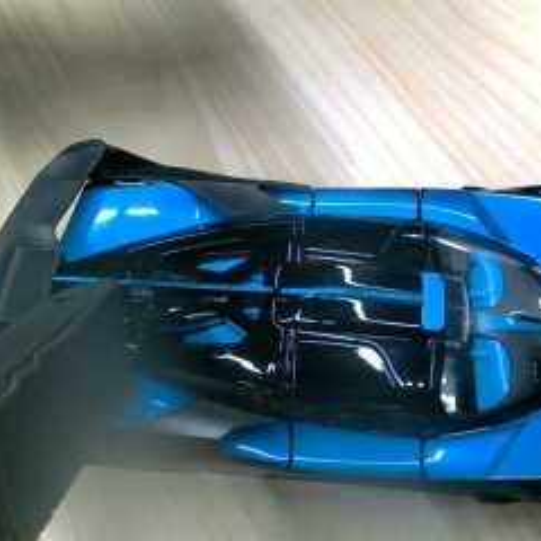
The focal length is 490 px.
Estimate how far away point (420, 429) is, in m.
0.09
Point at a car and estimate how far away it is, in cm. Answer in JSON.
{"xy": [361, 321], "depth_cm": 9.0}
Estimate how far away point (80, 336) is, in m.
0.07
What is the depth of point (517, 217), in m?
0.11
